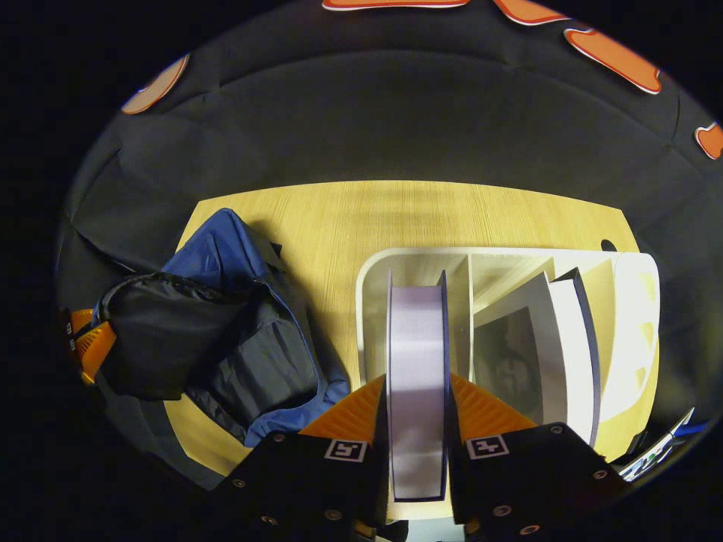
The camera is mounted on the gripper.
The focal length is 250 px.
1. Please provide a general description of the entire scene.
A gripper with orange fingers holds an upright book or similar bound item above a white divided container on a light wooden table. The container holds several other flat items standing upright, and an open blue bag with a dark lining lies to the left. A black surface with orange shapes is visible beyond the table.
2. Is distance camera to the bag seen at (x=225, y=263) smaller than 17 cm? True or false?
False.
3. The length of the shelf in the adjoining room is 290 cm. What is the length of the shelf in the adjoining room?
The shelf in the adjoining room is 290 cm long.
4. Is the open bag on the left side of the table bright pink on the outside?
No, it is blue.
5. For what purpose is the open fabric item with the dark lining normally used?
It is normally used for carrying and storing personal belongings.
